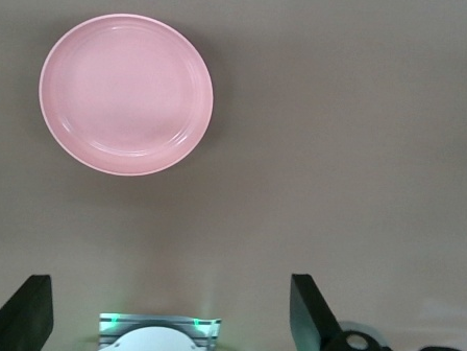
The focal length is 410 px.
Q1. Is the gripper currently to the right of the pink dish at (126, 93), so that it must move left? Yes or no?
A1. Yes

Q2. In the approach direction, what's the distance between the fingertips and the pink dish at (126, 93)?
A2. 12.8 inches

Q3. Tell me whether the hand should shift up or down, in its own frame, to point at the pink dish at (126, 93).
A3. Up

